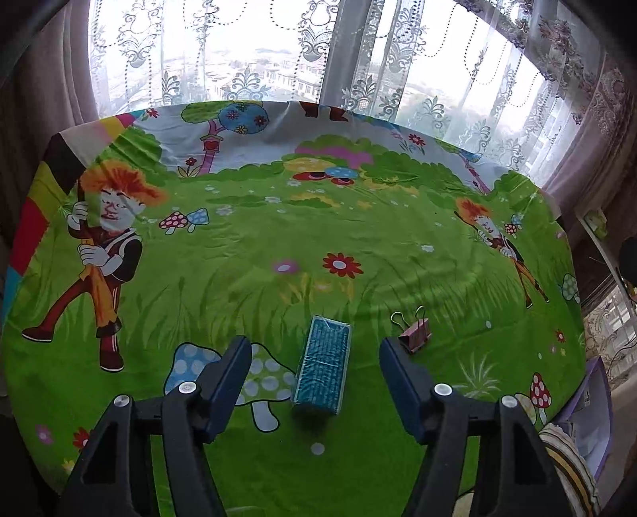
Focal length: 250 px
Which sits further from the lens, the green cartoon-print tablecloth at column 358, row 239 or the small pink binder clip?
It's the green cartoon-print tablecloth.
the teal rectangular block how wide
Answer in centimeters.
Best guess: 3.2 cm.
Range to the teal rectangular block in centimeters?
15.5 cm.
